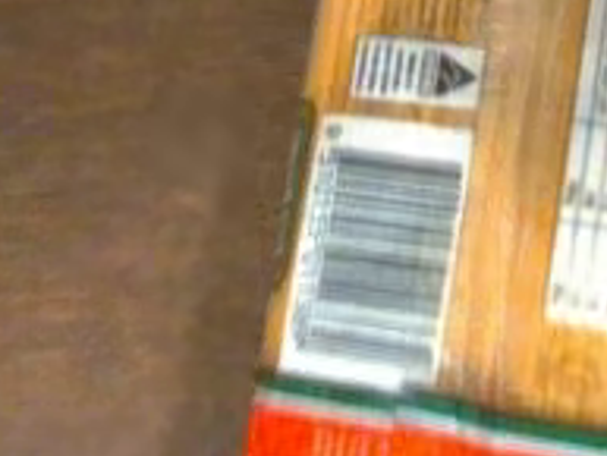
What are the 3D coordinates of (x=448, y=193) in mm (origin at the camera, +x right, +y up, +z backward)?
(25, 6, -172)

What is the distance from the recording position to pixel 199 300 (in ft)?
0.68

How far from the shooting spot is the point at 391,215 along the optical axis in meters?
0.17

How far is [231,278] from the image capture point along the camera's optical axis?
0.21 m

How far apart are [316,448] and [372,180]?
0.148 feet

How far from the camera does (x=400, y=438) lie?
0.17 m

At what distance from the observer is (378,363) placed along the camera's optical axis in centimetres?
17.1

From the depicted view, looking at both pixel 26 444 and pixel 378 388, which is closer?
pixel 378 388

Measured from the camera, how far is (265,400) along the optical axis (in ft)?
0.58

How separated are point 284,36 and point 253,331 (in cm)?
5.9

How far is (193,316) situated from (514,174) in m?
0.07

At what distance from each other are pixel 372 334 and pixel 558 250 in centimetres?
3.4

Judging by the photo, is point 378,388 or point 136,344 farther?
point 136,344

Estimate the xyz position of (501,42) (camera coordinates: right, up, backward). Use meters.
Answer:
(0.034, 0.032, -0.171)

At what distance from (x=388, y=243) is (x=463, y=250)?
0.01 meters

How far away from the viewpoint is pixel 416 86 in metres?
0.17

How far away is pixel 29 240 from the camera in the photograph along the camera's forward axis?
0.21 metres

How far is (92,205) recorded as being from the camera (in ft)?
0.69

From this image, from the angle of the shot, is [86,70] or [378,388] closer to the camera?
[378,388]

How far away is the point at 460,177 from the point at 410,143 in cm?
1.1

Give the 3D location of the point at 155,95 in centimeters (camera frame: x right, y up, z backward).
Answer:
(-2.9, 2.7, -21.1)
